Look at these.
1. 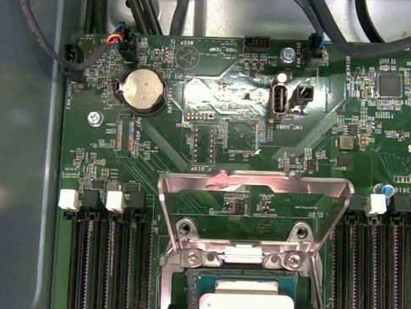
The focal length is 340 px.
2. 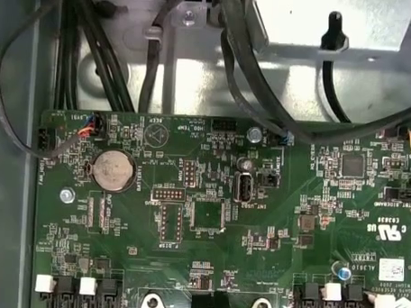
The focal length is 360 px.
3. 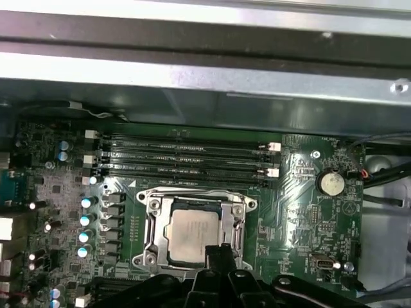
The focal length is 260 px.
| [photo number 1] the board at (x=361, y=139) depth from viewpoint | 16.3 centimetres |
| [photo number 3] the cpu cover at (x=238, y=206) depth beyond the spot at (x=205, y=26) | 14.3 centimetres |
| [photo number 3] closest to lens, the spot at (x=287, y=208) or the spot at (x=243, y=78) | the spot at (x=243, y=78) |
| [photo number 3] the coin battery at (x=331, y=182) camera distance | 21.3 centimetres |
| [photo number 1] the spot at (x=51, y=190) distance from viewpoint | 16.2 centimetres |
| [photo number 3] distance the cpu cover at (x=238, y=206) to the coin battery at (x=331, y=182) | 8.1 centimetres |
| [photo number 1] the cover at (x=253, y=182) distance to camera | 16.2 centimetres |
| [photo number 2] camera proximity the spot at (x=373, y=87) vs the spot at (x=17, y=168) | the spot at (x=17, y=168) |
